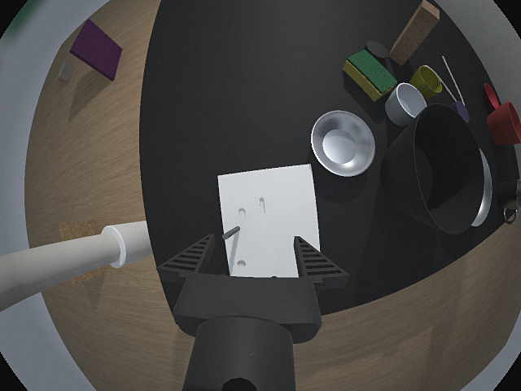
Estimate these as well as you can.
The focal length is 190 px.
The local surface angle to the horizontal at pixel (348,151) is 0 deg.
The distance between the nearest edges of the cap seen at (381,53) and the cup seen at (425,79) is 6 cm.
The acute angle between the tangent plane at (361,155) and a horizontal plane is 37 deg.
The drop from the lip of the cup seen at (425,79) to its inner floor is 5 cm.
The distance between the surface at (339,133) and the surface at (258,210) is 18 cm.
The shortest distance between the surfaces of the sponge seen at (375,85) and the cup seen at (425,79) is 5 cm.
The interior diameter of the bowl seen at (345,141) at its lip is 10 cm.
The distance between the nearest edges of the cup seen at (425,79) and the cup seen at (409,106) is 2 cm.
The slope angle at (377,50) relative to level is 1 deg.
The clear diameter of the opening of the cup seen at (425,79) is 6 cm.
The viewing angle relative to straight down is 6 deg.
